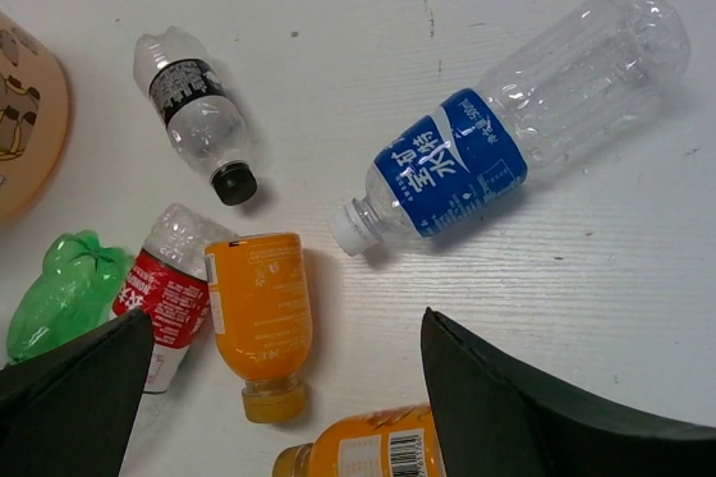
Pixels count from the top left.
> Would pushing the orange bottle seen at column 373, row 475 away from the blue-labelled bottle seen at column 595, row 76 send it rightward in this image?
no
> Counting the blue-labelled bottle seen at column 595, row 76 and the orange bottle seen at column 373, row 475, how many lie further left in the image than the orange bottle seen at column 373, row 475: one or none?
none
> Suppose you tipped the photo onto its side so its top edge faced right. Which of the orange bottle seen at column 373, row 475 or the blue-labelled bottle seen at column 595, row 76 would sit nearer the left edge?
the orange bottle
